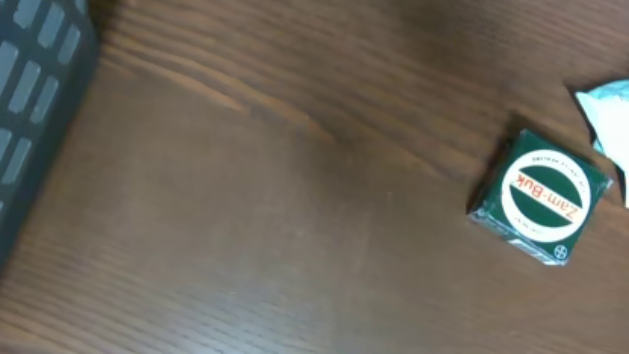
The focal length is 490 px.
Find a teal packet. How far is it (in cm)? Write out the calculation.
Location: (539, 200)
Edges: (514, 244), (568, 153)
Size in the image = √((568 - 514)² + (244 - 153)²) = 106 px
Real size ≈ 6.4 cm
Distance = focal length · real size / size in the image = 490 · 6.4 / 106 = 29.6 cm
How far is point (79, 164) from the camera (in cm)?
31.1
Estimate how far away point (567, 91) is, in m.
0.330
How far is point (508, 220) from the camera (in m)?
0.295
